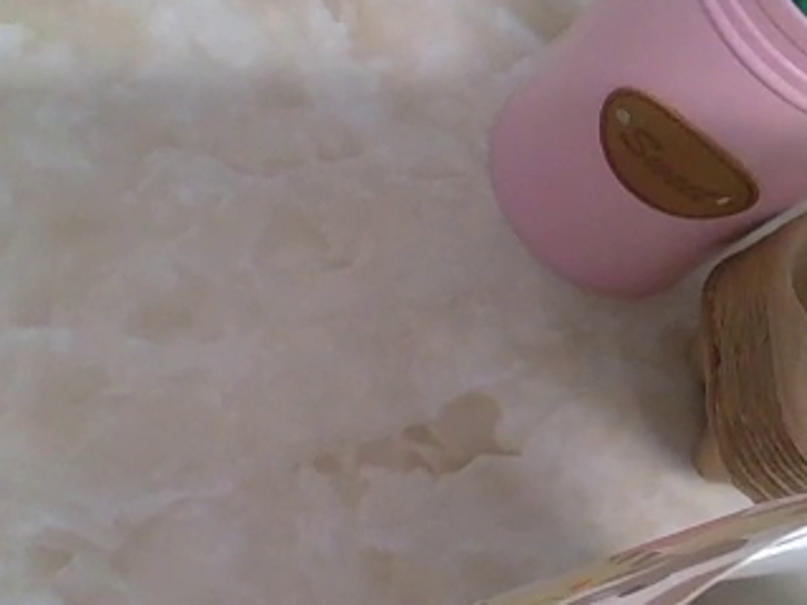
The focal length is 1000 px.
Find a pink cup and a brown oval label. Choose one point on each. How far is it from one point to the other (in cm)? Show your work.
Pink cup: pixel (689, 107), depth ≈ 29.9 cm
Brown oval label: pixel (666, 163), depth ≈ 31.8 cm
Gap across the image ≈ 1.3 cm
Depth gap = 31.8 - 29.9 = 1.9 cm
Distance = sqrt(gap across the image^2 + depth gap^2) = sqrt(1.3^2 + 1.9^2) = 2.3 cm
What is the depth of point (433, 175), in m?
0.394
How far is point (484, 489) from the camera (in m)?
0.362
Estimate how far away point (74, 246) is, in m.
0.343
